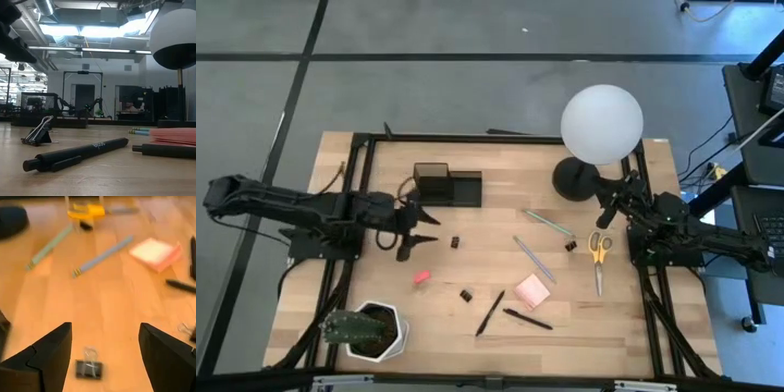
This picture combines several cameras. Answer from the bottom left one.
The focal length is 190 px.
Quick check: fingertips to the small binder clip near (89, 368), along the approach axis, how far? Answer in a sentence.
The axial distance from the jaws to the small binder clip near (89, 368) is 10.1 cm.

